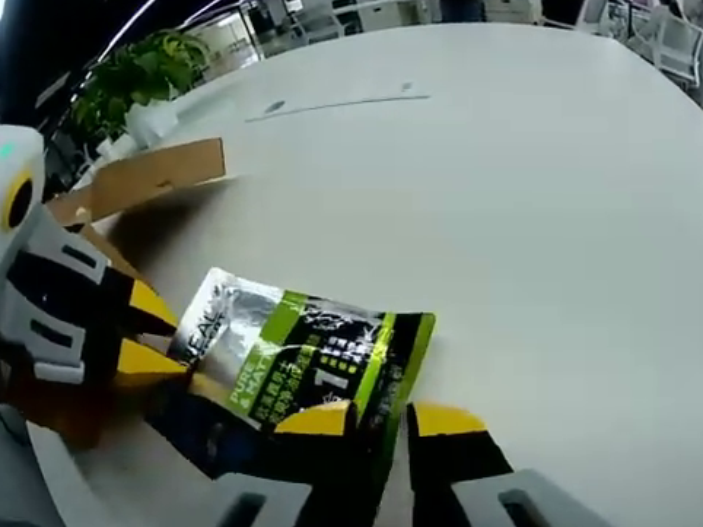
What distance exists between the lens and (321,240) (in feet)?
0.666

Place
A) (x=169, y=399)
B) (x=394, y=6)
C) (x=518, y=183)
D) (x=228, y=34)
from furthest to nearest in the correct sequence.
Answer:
(x=228, y=34), (x=394, y=6), (x=518, y=183), (x=169, y=399)

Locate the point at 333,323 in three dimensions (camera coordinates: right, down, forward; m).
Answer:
(-0.009, 0.030, 0.151)

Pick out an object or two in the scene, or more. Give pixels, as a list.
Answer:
- potted plant [143, 76]

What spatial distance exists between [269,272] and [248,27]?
6.630 m

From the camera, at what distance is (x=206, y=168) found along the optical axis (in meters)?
0.265

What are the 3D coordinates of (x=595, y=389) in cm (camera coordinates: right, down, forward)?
(10.6, 5.6, 9.5)

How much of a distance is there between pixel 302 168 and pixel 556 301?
232mm

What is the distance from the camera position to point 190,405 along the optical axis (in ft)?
0.482

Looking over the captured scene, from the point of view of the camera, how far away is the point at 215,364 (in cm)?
15.8

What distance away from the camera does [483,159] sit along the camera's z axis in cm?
20.9

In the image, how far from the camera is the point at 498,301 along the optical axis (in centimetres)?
13.9

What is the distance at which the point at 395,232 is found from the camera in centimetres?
18.7

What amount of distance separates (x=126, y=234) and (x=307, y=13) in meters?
3.365

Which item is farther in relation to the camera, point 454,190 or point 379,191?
point 379,191

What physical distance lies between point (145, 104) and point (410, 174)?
2.197ft

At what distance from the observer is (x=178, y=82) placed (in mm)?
573

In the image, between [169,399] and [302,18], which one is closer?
[169,399]
